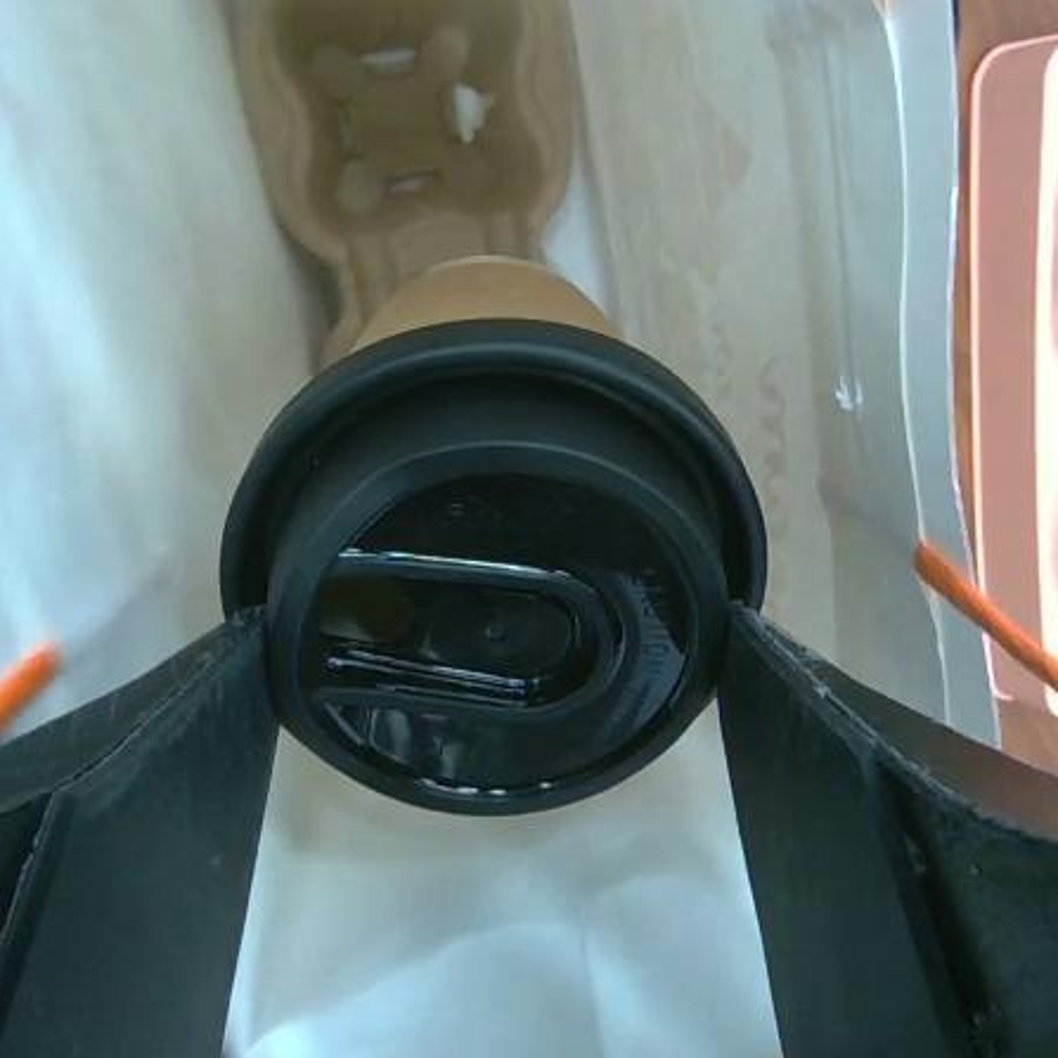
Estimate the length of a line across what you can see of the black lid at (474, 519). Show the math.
Physical size ≈ 7.8 cm
Edges: (386, 342), (607, 784)
Apparent size = √((607 - 386)² + (784 - 342)²) = 494 px
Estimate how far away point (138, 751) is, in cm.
8.7
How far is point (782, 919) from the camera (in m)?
0.106
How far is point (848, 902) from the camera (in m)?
0.086
